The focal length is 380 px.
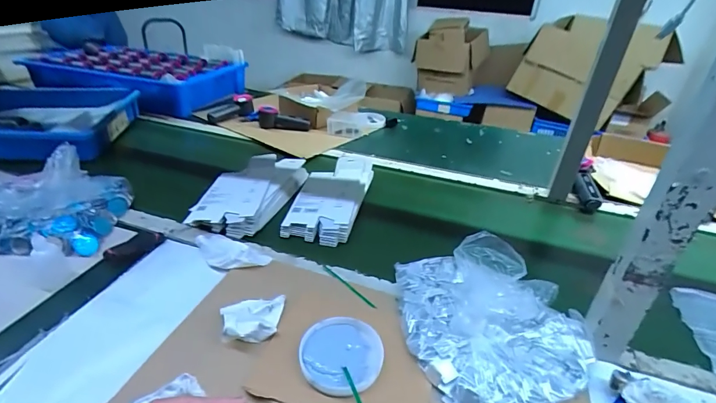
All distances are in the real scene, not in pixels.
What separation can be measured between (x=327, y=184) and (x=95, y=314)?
1.569ft

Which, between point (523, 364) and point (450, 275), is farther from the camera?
point (450, 275)

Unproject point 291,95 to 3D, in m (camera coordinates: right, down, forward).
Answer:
(-0.213, -0.338, 1.229)

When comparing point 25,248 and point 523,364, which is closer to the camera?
point 523,364

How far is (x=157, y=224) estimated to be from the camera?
0.709 m

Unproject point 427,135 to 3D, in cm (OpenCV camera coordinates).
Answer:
(21.6, -20.6, 119.3)

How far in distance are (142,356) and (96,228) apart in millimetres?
288

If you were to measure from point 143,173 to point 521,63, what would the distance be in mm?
2158

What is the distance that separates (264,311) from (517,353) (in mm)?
328

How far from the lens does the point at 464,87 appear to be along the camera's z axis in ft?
8.454

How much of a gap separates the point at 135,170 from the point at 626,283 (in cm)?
98.4

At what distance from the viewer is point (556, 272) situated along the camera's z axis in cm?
72.5

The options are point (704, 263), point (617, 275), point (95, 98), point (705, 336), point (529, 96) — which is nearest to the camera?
point (617, 275)

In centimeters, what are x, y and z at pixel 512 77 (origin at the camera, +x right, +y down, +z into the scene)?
(97.2, -78.1, 241.1)

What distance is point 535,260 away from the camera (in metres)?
0.752

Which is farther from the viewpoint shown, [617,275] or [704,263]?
[704,263]

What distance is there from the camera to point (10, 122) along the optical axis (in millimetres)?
998

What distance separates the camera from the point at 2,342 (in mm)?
480

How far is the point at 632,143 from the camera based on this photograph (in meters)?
1.077

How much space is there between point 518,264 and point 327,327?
0.253 m

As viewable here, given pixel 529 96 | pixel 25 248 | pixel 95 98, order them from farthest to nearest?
pixel 529 96, pixel 95 98, pixel 25 248

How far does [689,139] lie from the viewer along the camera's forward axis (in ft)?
1.156

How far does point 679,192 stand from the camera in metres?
0.370
